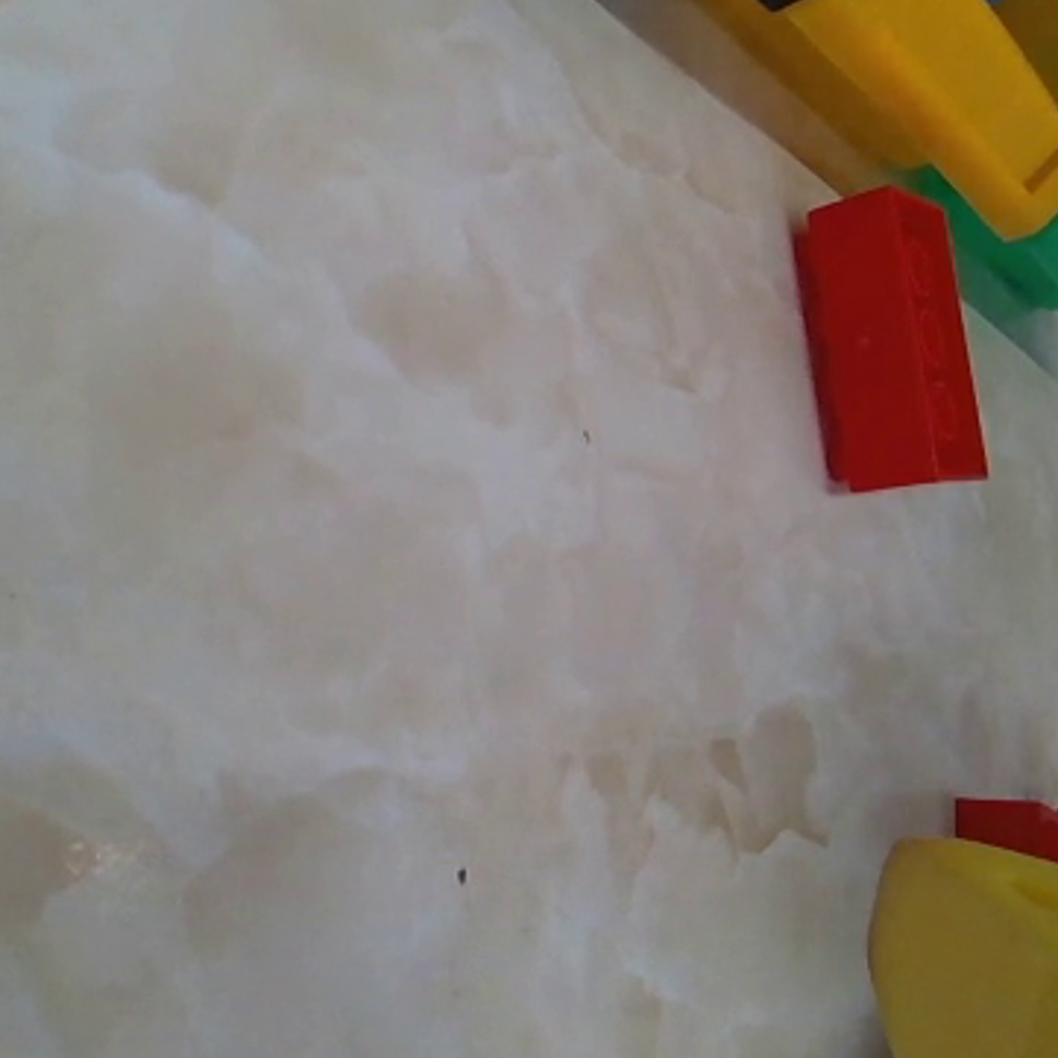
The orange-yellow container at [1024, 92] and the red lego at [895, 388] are 8 centimetres apart.
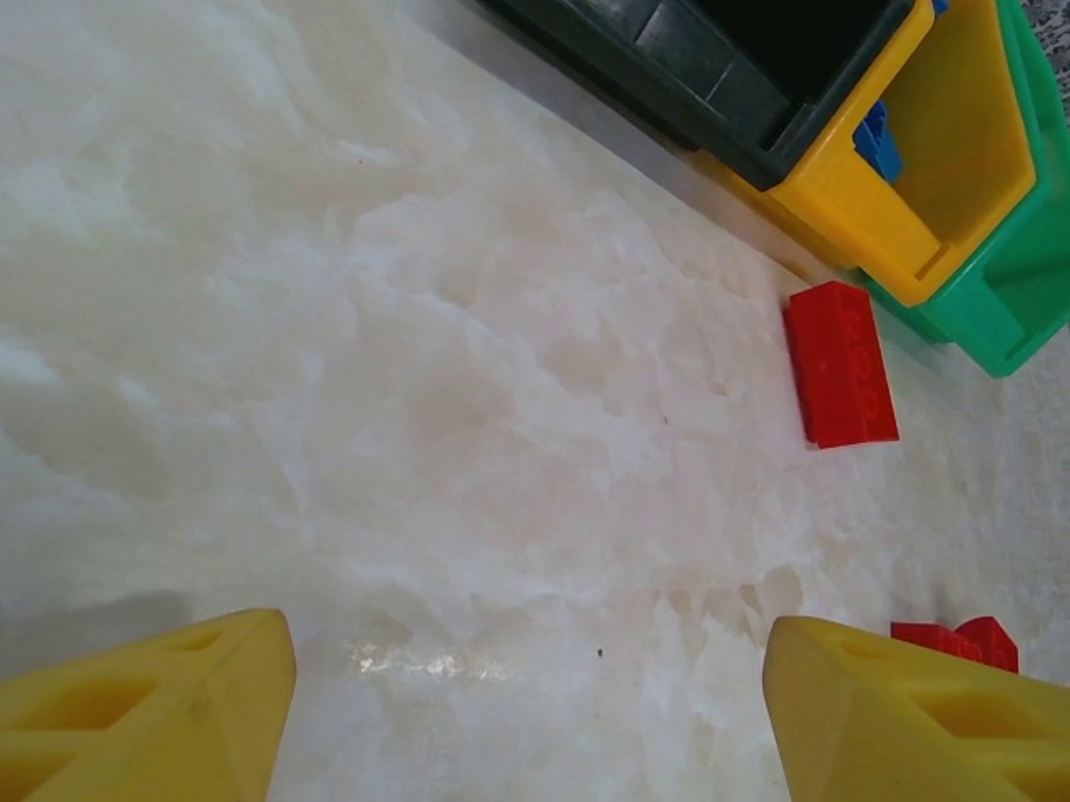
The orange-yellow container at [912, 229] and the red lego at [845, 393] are 8 centimetres apart.
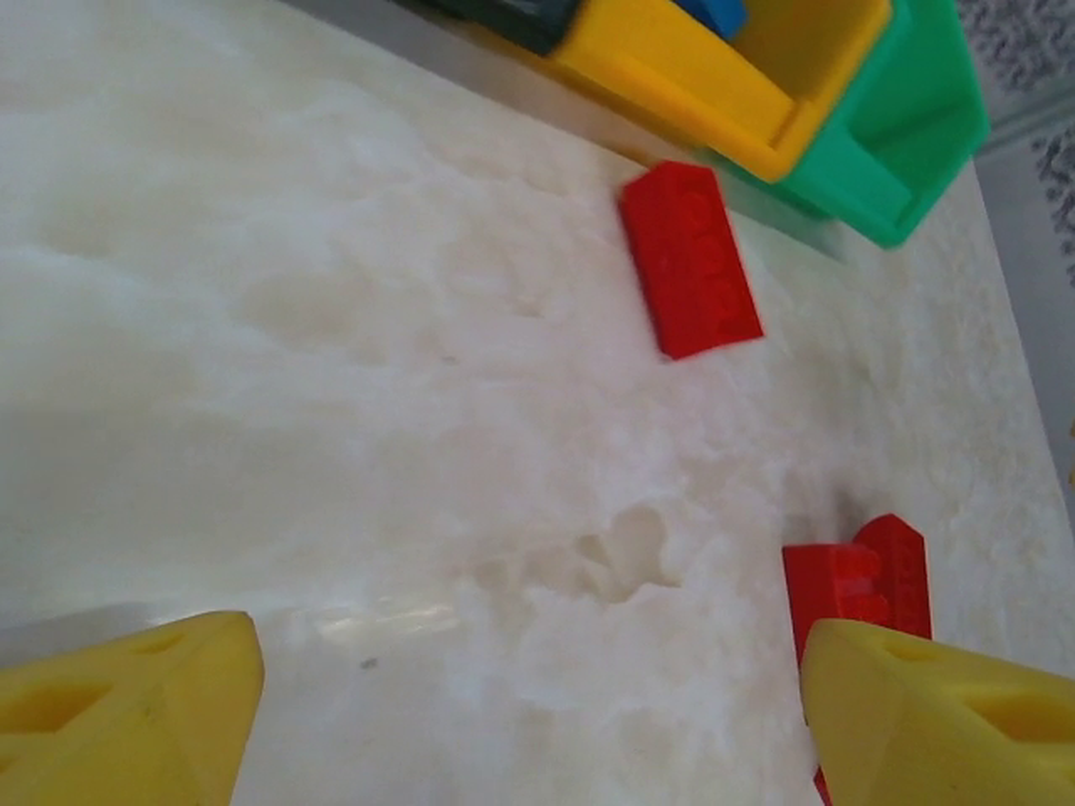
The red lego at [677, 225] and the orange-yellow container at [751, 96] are 6 centimetres apart.
